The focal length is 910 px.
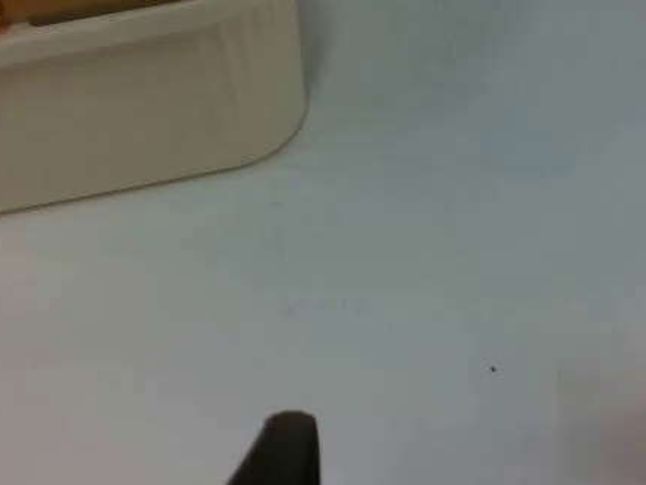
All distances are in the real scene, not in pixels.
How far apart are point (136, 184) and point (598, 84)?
0.954 feet

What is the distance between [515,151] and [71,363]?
276 mm

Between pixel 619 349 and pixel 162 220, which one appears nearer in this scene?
pixel 619 349

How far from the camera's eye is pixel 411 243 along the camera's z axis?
0.50m

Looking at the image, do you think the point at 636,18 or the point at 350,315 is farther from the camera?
the point at 636,18

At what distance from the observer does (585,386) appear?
43.2 centimetres

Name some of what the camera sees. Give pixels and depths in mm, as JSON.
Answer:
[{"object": "box", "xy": [93, 127], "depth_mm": 505}]

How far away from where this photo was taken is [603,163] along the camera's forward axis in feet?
1.71

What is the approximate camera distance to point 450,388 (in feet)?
1.45

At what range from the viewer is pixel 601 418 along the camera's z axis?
42.1cm

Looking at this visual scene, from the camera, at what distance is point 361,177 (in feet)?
1.77

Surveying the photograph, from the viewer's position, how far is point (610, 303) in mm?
459

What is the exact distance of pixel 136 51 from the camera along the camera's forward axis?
18.29 inches

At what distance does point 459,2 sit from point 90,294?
32.4 cm

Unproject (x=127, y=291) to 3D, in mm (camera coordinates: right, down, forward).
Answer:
(-107, 27, 509)

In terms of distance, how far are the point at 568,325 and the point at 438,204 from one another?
107 millimetres

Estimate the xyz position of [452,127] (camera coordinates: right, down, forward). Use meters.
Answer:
(0.080, -0.071, 0.557)

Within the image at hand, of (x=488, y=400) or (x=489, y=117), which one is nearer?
(x=488, y=400)
